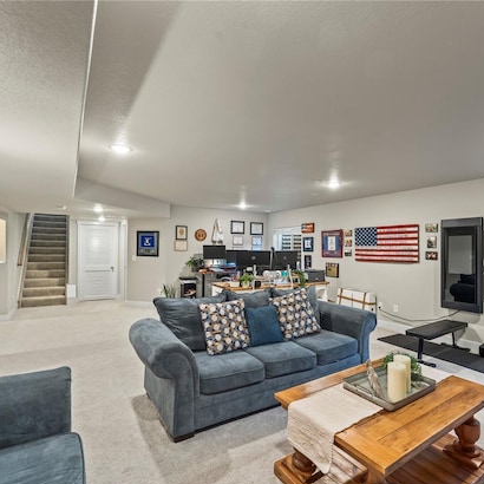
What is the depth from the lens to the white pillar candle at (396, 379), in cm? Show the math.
Edges: (397, 361), (397, 402)
Physical size across the view ≈ 23.4 cm
Apparent size = 402 − 361 = 41 px
Focal length ≈ 310 px
Depth = focal length × physical size / apparent size = 310 × 23.4 / 41 = 176.9 cm
